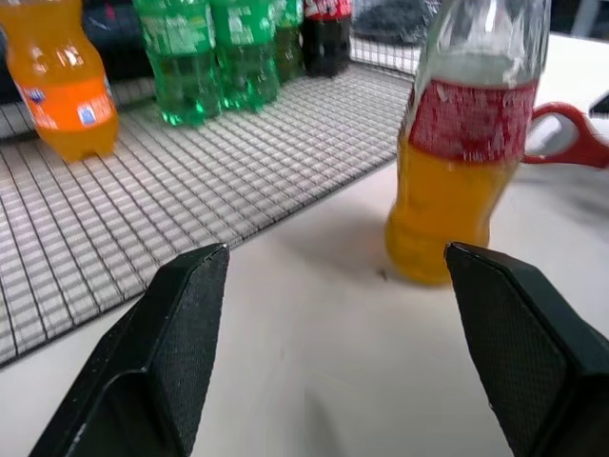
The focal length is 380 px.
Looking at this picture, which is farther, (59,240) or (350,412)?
(59,240)

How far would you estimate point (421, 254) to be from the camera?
19.9 centimetres

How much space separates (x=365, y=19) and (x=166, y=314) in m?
0.604

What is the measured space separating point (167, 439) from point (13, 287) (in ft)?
0.654

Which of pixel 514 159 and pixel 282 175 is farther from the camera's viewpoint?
pixel 282 175

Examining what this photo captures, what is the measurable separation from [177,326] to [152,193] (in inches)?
9.19

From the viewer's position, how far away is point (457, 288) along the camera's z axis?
0.326 ft

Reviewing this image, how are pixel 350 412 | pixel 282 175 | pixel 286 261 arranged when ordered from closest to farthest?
pixel 350 412
pixel 286 261
pixel 282 175

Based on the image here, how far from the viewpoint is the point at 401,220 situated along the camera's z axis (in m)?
0.199

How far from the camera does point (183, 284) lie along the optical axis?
73 millimetres

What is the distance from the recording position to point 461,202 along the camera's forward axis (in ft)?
0.570

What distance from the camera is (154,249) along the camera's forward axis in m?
0.230

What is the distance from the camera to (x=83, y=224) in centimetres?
25.0

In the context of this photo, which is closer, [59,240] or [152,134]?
[59,240]

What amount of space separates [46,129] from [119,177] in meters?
0.065

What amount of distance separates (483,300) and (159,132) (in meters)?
0.340

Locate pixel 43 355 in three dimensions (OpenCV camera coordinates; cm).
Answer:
(-12.3, 5.9, 17.3)

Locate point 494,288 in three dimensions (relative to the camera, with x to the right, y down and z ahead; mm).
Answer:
(39, 12, 78)

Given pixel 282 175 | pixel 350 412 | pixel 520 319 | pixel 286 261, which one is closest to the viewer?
pixel 520 319

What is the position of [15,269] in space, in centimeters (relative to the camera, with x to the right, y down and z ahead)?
(-17.0, 2.4, 21.7)

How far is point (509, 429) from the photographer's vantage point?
0.072 m

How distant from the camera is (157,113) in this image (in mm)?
381

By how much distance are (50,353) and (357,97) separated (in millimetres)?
357
